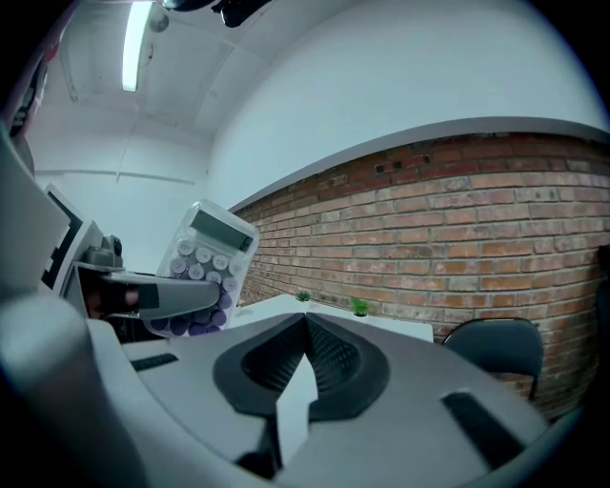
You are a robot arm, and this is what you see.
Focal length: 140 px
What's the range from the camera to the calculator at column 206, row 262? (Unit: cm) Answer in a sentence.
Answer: Its depth is about 13.2 cm.
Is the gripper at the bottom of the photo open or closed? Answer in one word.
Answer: Closed
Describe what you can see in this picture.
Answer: A wide-angle view from a gripper shows a calculator with round purple buttons on the left, near a grey gripper-like arm. Behind it are a white table with small green plants, a dark chair and a brick wall with a white section above. A bright tube light hangs from the ceiling.
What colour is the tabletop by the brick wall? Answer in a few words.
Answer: White
